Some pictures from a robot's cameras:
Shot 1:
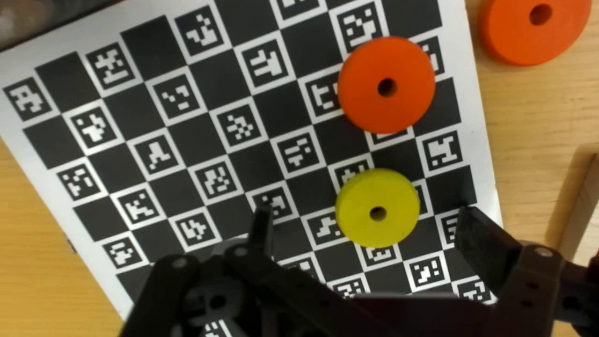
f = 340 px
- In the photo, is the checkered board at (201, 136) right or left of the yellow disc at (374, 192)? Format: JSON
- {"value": "left"}
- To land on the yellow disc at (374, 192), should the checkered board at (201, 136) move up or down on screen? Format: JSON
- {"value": "down"}
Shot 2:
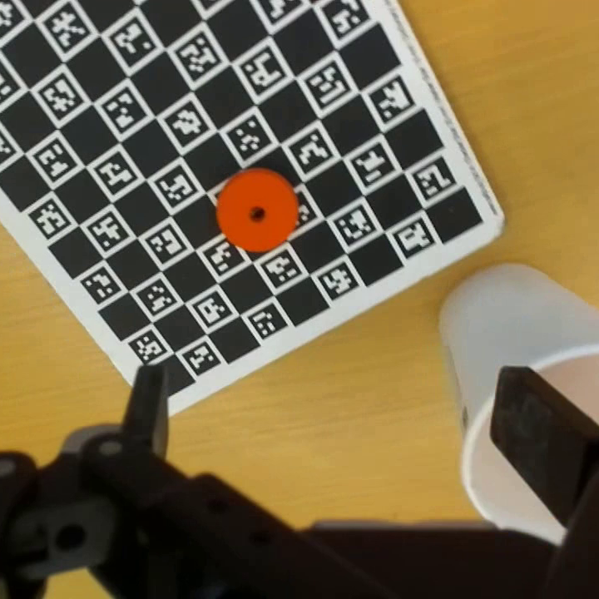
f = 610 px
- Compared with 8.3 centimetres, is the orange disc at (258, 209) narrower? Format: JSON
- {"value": true}
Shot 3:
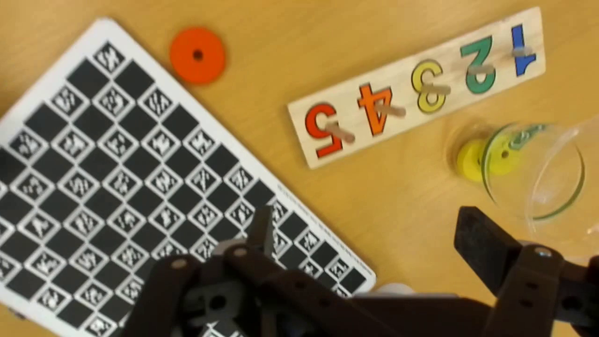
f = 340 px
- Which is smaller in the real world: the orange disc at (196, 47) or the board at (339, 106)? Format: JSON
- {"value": "orange disc"}
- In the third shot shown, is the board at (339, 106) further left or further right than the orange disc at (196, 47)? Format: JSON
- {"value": "right"}
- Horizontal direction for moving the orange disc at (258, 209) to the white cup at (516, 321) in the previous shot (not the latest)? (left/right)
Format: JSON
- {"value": "right"}
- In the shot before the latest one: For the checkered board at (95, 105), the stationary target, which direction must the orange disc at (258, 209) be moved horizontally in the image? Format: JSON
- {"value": "left"}
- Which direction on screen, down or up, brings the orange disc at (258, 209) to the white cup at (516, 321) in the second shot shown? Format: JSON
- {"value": "down"}
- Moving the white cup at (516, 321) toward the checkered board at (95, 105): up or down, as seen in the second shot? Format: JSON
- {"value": "up"}
